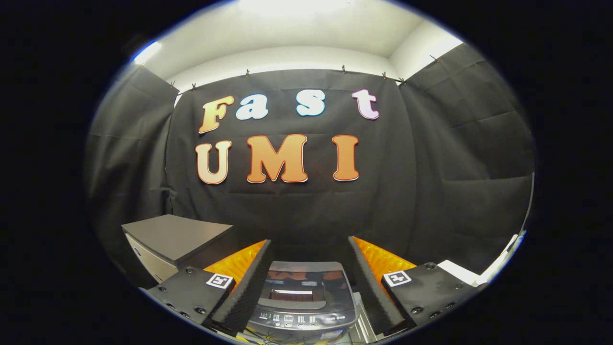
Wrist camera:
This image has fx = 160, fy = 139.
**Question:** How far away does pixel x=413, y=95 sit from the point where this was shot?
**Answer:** Close to 94.7 cm.

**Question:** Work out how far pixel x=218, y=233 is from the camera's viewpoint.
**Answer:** 40.3 cm or so.

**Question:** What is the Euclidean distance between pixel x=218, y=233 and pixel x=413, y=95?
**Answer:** Around 165.1 cm.

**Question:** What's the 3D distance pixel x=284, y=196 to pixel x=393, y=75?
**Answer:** Straight line: 161.9 cm.

